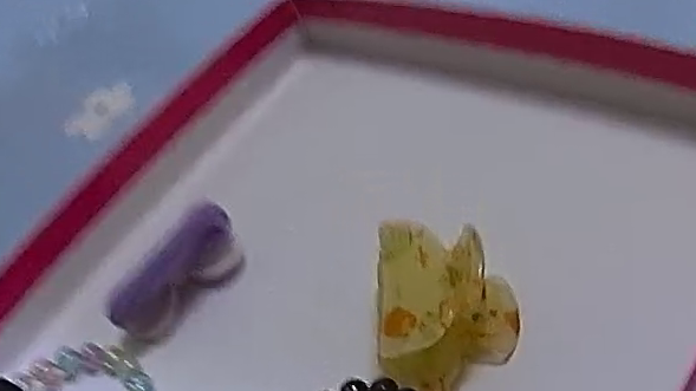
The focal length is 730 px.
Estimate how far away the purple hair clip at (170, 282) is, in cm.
23.7
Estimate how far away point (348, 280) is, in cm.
21.7
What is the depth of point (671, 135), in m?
0.207
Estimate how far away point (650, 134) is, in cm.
21.1
